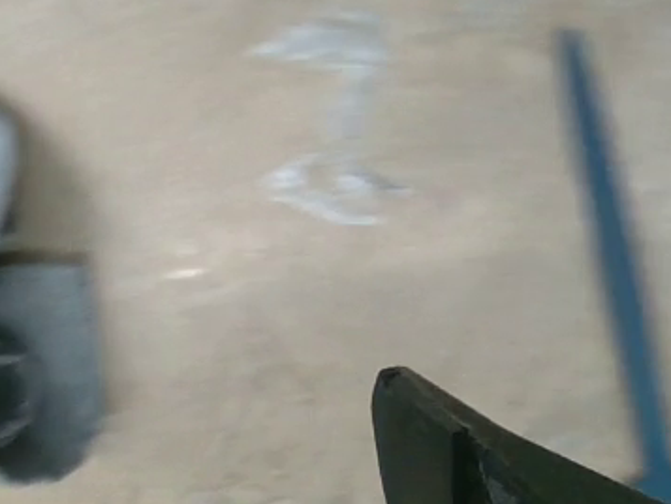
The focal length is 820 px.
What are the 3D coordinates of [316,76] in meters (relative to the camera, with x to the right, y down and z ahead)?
(-0.006, -0.046, 0.218)

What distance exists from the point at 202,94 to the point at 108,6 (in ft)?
0.112

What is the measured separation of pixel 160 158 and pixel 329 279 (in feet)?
0.198

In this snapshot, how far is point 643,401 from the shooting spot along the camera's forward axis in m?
0.247

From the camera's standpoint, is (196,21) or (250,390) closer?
(196,21)

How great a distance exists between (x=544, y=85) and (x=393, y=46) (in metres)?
0.038

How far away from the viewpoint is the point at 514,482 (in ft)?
0.309

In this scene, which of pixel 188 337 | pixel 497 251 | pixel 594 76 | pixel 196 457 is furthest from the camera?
pixel 196 457

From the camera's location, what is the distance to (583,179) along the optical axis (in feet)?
0.726

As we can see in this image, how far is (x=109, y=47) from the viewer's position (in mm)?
220

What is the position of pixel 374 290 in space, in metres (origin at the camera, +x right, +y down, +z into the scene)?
(0.010, 0.011, 0.242)

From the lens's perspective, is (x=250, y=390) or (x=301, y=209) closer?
(x=301, y=209)

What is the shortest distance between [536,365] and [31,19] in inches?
6.83

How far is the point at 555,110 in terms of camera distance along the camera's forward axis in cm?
21.5

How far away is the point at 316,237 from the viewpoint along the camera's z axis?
9.35 inches

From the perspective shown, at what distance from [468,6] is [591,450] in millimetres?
135

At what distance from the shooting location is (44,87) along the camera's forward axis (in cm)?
22.7

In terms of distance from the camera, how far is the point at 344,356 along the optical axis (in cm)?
25.3

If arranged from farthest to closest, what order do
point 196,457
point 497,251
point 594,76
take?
point 196,457
point 497,251
point 594,76

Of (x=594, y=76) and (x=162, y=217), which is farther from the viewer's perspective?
(x=162, y=217)

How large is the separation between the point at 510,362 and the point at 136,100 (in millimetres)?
131

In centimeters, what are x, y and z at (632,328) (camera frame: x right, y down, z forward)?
(7.9, 2.1, 23.7)

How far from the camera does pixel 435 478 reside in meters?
0.117
